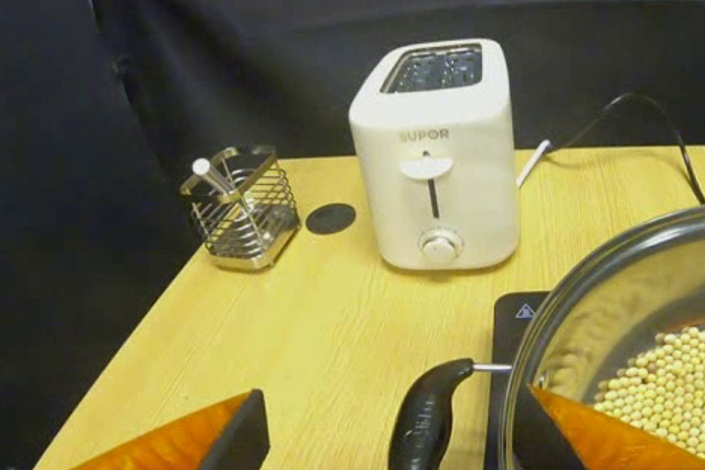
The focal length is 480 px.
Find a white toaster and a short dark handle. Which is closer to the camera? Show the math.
White toaster: at (433, 101), depth ≈ 32.4 cm
Short dark handle: at (419, 443), depth ≈ 13.5 cm
Depths: 13.5 < 32.4
Closer: short dark handle
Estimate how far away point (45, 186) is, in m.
0.508
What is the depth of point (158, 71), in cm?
60.5
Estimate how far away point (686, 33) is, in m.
0.500
